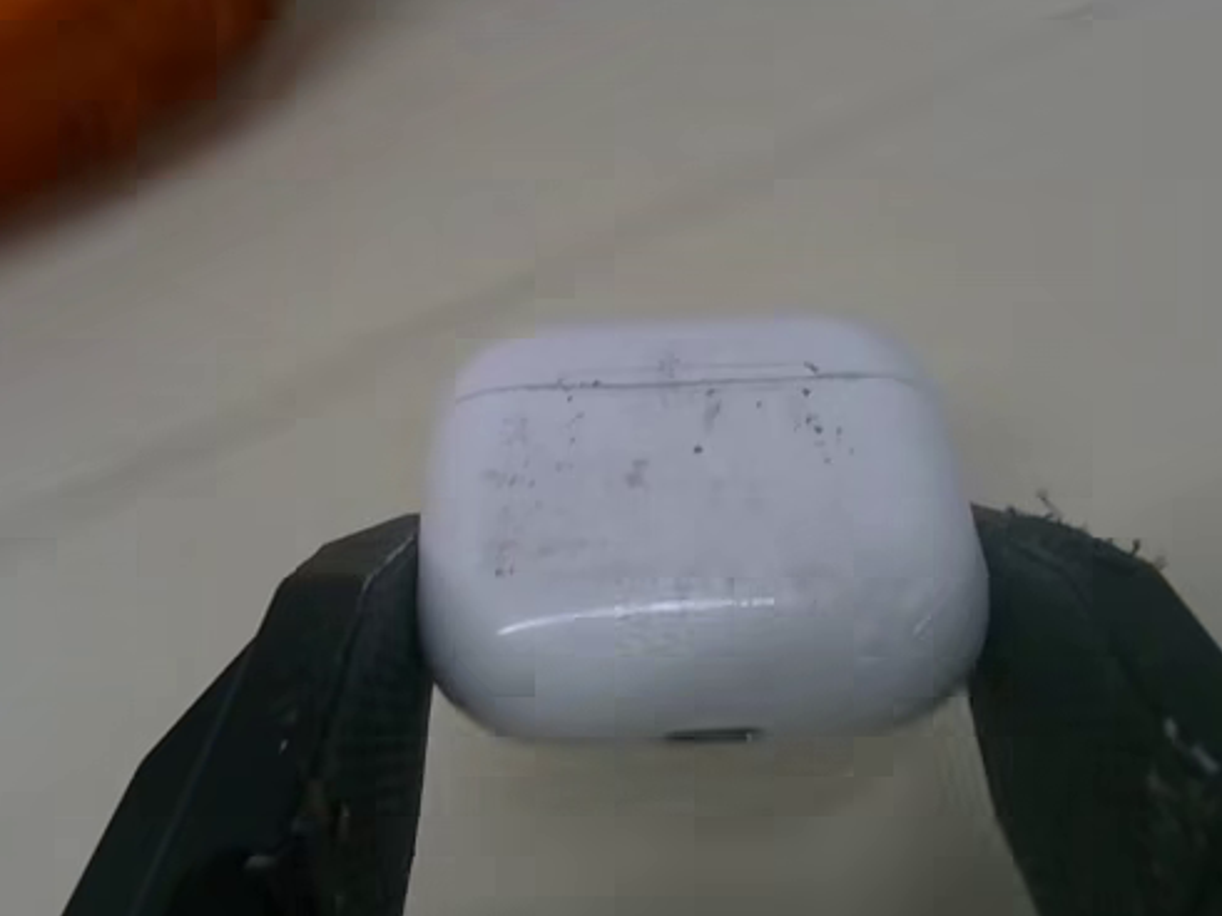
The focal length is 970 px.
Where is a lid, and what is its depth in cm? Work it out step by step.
Location: (693, 354)
Edges: (475, 363), (903, 347)
Size in the image = √((903 − 475)² + (363 − 347)²) = 428 px
Physical size ≈ 4.4 cm
Distance from the camera = focal length × physical size / size in the image = 970 × 4.4 / 428 = 10.0 cm
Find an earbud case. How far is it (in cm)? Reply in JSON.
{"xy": [703, 511], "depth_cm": 8.5}
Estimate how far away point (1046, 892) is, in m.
0.074
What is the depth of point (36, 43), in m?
0.228
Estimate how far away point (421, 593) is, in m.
0.087
